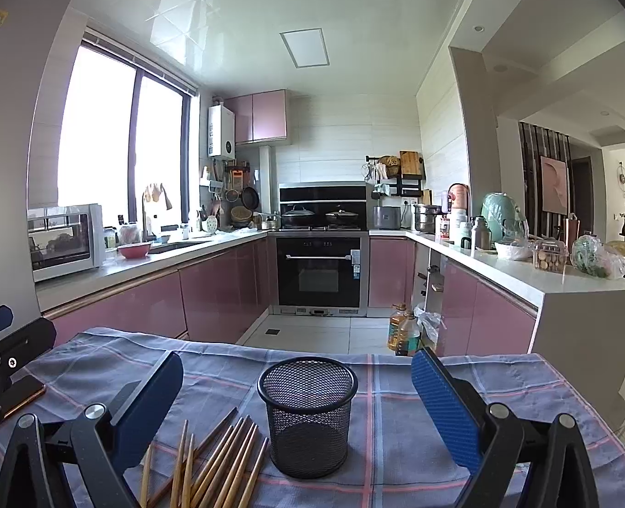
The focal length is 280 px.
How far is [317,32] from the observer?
1554 millimetres

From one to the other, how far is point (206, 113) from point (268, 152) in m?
0.82

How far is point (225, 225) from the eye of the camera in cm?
272.5

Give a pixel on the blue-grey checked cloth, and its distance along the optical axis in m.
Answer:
[432, 439], 0.241 m

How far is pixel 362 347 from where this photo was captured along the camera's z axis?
6.387 feet

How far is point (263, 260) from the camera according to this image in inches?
98.68

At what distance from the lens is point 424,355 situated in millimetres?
100

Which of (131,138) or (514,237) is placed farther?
(131,138)

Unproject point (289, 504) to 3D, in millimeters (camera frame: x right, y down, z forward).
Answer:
(-16, 216, 172)

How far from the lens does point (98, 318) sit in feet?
2.25

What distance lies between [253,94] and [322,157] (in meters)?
1.03

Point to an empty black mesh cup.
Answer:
[308, 421]

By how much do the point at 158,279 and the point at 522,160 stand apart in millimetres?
3701

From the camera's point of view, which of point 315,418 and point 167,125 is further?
point 167,125

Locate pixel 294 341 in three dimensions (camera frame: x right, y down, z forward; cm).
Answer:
(-13.5, 66.4, 207.0)

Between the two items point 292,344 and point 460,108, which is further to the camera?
point 292,344

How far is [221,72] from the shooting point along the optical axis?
2043 millimetres

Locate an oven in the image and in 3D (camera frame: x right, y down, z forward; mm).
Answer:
[319, 274], at (64, 183, 2523)

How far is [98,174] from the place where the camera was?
1.30 meters

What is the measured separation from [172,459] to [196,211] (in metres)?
2.38
